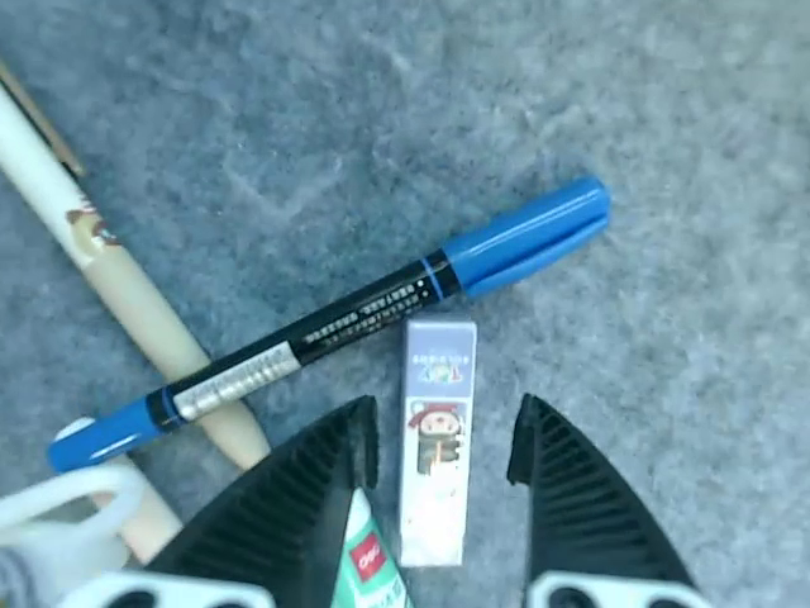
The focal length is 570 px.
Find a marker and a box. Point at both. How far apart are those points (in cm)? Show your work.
Marker: pixel (368, 318), depth ≈ 13.3 cm
Box: pixel (437, 475), depth ≈ 13.7 cm
Gap across the image ≈ 4.1 cm
Depth gap = 13.7 - 13.3 = 0.4 cm
Total distance = sqrt(gap across the image^2 + depth gap^2) = sqrt(4.1^2 + 0.4^2) = 4.1 cm
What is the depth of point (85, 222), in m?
0.14
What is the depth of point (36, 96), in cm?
13.9
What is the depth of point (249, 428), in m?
0.14
